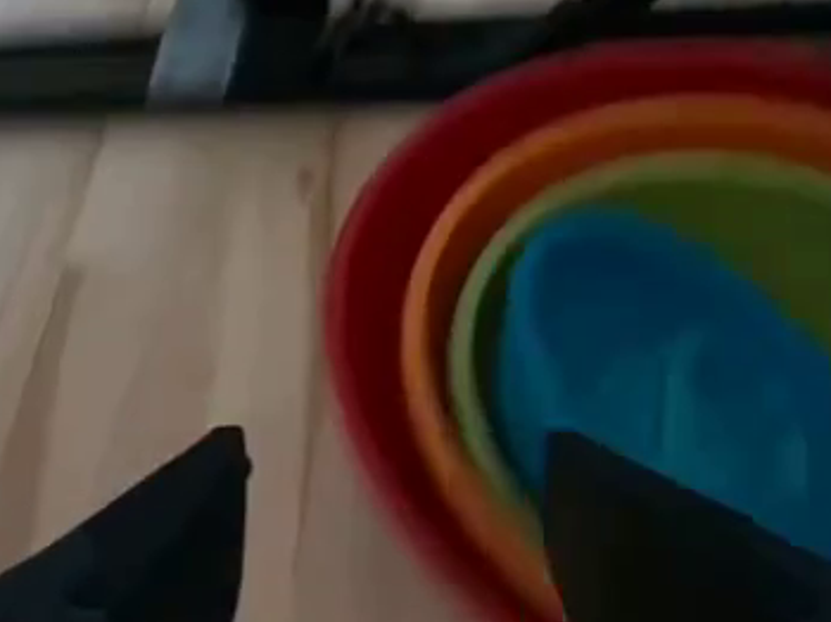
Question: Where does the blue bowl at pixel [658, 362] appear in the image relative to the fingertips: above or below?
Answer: above

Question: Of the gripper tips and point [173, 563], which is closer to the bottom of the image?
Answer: point [173, 563]

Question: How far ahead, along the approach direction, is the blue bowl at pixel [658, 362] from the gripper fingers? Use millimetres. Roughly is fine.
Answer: about 170 millimeters

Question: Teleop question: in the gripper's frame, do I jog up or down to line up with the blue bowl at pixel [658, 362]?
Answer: down

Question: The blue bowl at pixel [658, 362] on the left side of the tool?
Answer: no

